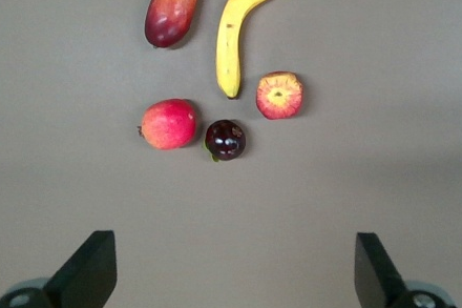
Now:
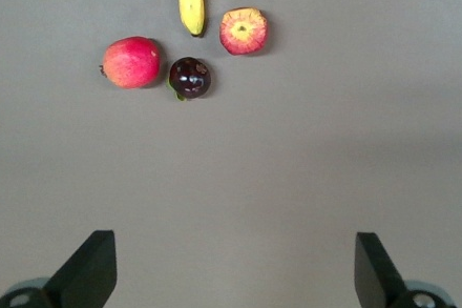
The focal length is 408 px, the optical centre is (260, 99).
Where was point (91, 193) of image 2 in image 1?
[124, 251]
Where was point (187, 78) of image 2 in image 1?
[223, 141]
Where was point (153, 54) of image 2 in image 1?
[190, 117]
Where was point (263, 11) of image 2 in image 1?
[298, 74]
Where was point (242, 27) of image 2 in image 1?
[278, 93]
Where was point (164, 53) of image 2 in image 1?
[200, 114]
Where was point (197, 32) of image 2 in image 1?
[233, 94]
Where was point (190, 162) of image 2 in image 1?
[223, 222]
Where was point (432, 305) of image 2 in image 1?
on the gripper
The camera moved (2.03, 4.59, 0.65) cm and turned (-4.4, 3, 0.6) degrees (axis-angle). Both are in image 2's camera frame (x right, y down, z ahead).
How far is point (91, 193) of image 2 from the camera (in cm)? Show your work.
Match in image 1: (124, 251)
Lens distortion: small
Corrected for the turn = (124, 251) rotated by (4.4, -3, -0.6) degrees = (105, 220)
Shift in y = 220 - 193 = 27 px
Pixels from centre = 220 - 99 = 121 px
Depth = (focal length * move down - pixels from centre * move ahead) / shift = (408 * 4.59 - 121 * 0.65) / 27 = (1872.72 - 78.65) / 27 = 1794.07 / 27 = 66.4 cm
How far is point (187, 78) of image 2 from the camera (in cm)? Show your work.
Match in image 1: (223, 141)
Lens distortion: small
Corrected for the turn = (223, 141) rotated by (4.4, -3, -0.6) degrees = (202, 110)
Shift in y = 110 - 78 = 32 px
Pixels from centre = 110 - 99 = 11 px
Depth = (focal length * move down - pixels from centre * move ahead) / shift = (408 * 4.59 - 11 * 0.65) / 32 = (1872.72 - 7.15) / 32 = 1865.57 / 32 = 58.3 cm
